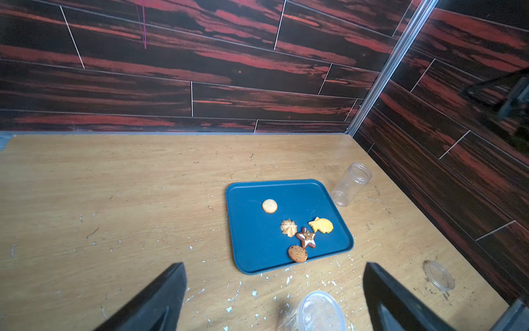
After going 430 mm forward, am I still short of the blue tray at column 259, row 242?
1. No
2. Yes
1. No

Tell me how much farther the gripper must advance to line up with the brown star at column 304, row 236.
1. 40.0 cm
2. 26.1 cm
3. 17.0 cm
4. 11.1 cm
2. 26.1 cm

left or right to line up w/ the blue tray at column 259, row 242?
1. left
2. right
1. left

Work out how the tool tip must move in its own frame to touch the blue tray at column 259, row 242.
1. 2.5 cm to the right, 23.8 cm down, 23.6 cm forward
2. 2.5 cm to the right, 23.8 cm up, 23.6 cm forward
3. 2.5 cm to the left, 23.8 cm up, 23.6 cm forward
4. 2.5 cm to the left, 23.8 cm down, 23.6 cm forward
4. 2.5 cm to the left, 23.8 cm down, 23.6 cm forward

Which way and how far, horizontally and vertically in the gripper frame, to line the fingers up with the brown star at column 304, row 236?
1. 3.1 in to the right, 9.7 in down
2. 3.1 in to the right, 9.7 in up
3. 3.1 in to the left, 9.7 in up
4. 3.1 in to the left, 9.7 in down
1. 3.1 in to the right, 9.7 in down

